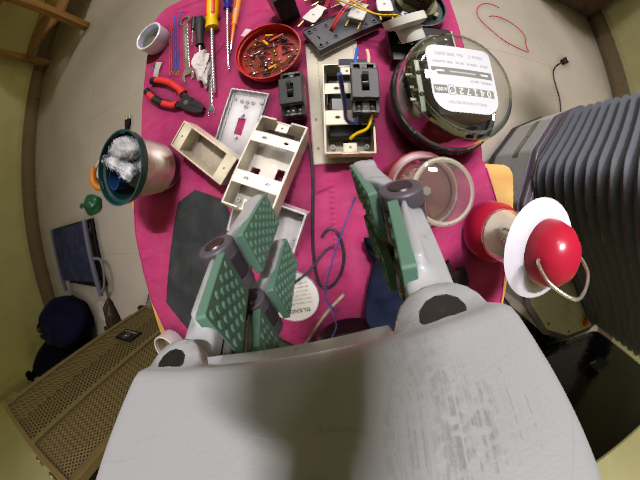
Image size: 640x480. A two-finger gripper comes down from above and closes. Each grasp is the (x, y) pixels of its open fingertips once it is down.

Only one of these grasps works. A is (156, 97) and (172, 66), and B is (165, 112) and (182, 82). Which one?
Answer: B

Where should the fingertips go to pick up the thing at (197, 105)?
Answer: [[168, 115], [187, 81]]

